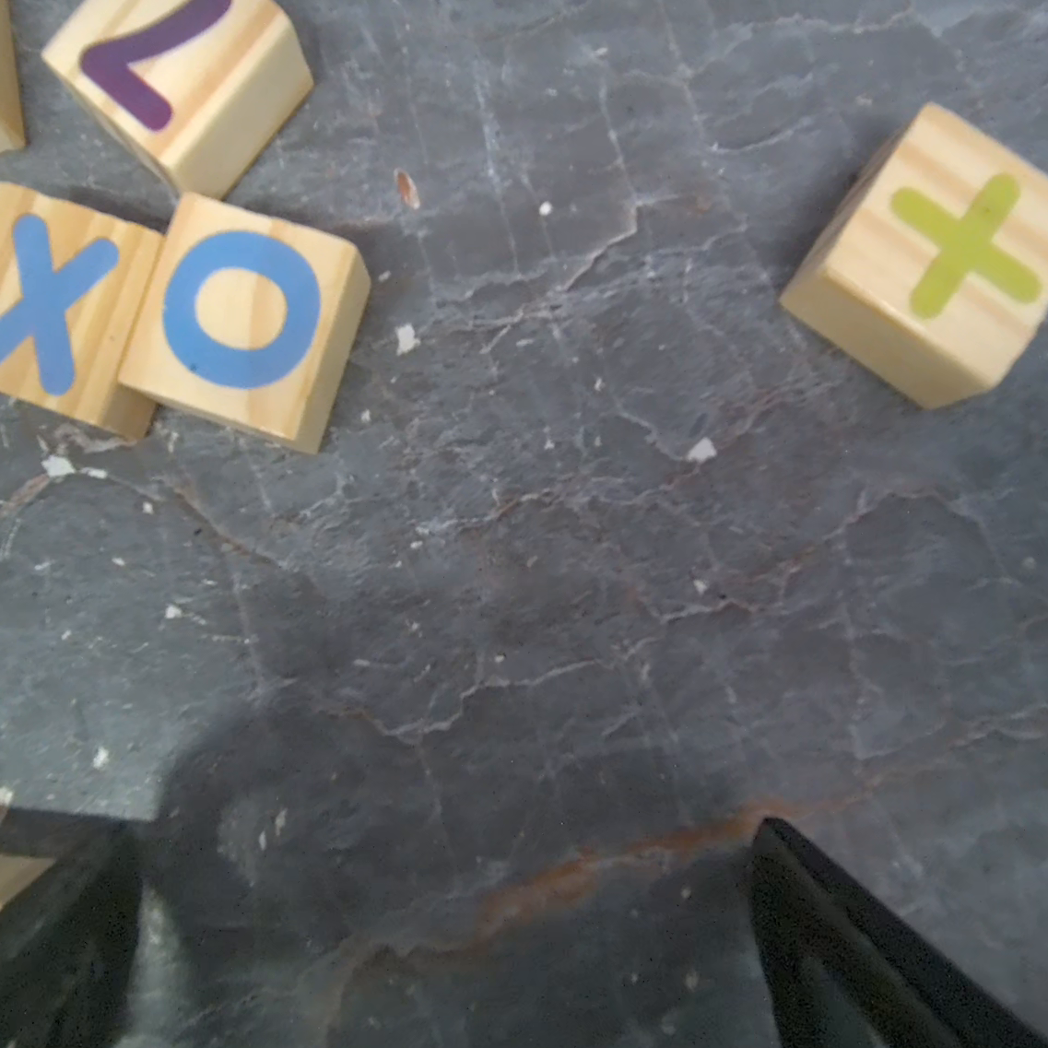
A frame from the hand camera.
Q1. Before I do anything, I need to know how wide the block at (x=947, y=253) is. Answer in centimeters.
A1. approximately 3.2 centimeters

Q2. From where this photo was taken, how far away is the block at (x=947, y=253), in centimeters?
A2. approximately 9.0 centimeters

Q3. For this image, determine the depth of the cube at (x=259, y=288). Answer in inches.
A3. approximately 3.7 inches

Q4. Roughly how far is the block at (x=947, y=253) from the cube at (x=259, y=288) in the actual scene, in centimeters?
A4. approximately 10.2 centimeters

